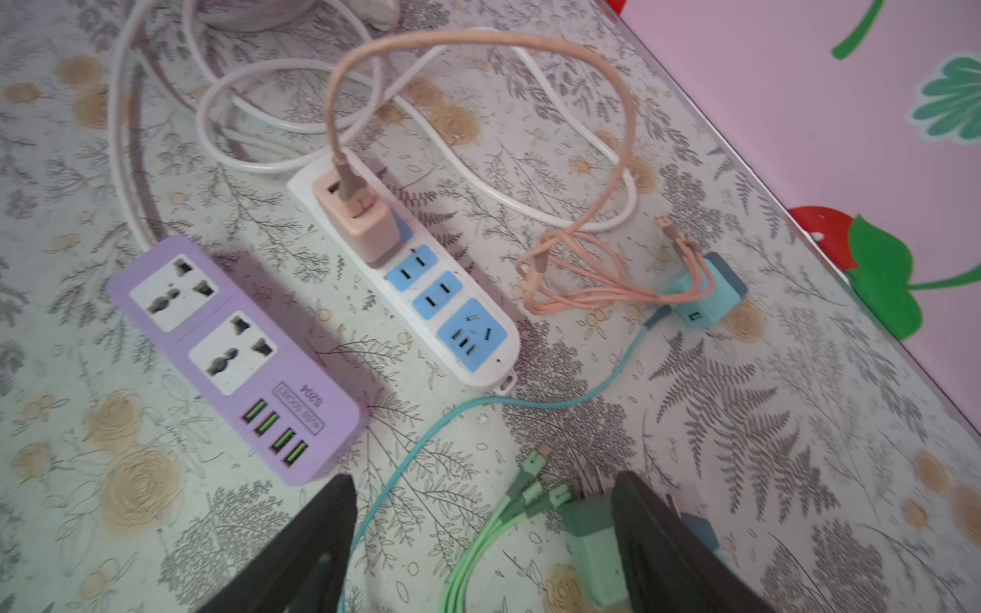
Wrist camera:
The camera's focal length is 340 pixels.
Looking through the camera, the blue plug is about 25.9 centimeters away.
Taken left-right from the claw, the blue plug is located 16.8 centimeters right.
